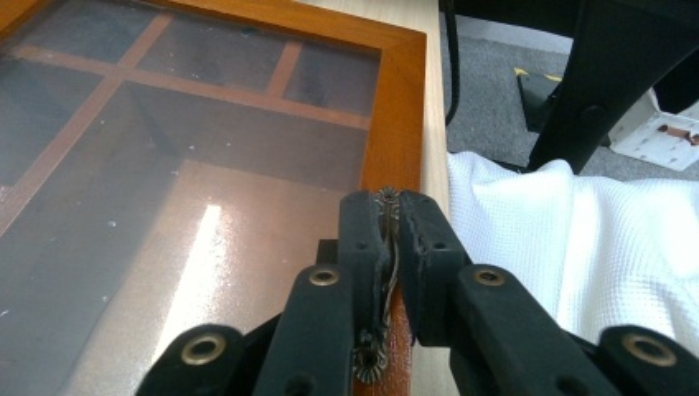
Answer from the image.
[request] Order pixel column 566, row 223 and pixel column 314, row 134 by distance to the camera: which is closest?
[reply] Pixel column 314, row 134
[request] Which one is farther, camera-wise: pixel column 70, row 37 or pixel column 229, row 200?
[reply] Pixel column 70, row 37
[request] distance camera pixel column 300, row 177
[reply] 15.2 centimeters
